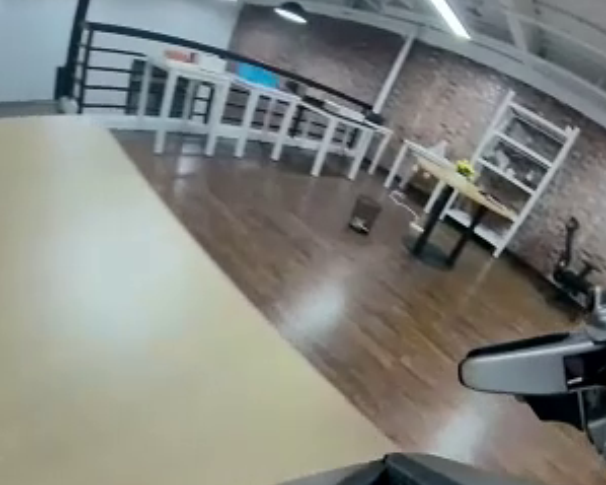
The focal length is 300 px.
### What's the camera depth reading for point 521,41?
3.02 m.

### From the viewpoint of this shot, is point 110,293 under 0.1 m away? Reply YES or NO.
NO

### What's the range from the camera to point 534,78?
About 3.41 m from the camera.

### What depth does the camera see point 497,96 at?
3.83 m, roughly.

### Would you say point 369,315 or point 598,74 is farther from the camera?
Point 598,74 is the more distant one.

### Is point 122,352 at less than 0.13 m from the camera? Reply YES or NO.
NO

